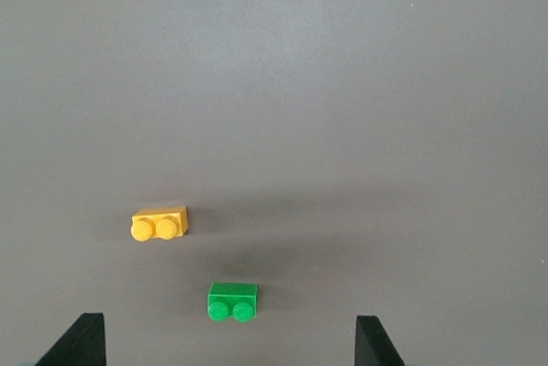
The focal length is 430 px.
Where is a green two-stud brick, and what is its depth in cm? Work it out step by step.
Position in the image: (232, 299)
Endpoints: (208, 302), (256, 302)
Size in pixels = 256 - 208 = 48 px
True size ≈ 6.2 cm
Depth = focal length × true size / size in pixels = 430 × 6.2 / 48 = 55.5 cm
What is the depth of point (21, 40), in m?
0.547
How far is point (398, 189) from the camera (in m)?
0.563
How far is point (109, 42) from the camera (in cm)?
54.5
